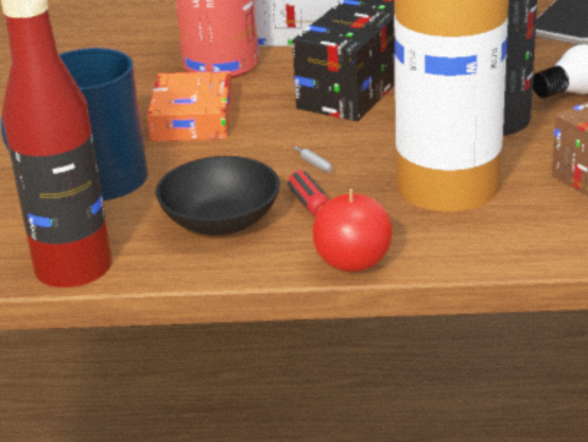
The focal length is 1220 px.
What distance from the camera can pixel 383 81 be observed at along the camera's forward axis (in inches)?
45.88

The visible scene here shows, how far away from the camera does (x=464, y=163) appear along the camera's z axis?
38.33 inches

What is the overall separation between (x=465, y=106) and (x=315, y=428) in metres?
1.12

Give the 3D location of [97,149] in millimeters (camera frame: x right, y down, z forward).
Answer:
(-161, -59, 1014)

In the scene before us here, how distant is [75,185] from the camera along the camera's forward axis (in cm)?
89.5

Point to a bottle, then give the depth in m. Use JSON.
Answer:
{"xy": [51, 148], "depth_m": 0.872}

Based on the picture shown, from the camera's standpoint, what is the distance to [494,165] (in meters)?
0.99

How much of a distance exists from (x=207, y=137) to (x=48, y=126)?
0.895ft

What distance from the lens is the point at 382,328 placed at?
2.19 m

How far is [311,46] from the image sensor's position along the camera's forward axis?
1.12 m

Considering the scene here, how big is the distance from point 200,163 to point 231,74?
0.21 m

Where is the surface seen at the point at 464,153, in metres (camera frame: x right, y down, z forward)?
(0.136, -0.053, 0.968)

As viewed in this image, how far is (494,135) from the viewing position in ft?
3.20

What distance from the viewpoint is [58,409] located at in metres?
2.06

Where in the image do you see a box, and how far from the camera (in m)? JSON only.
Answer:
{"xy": [347, 57], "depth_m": 1.103}
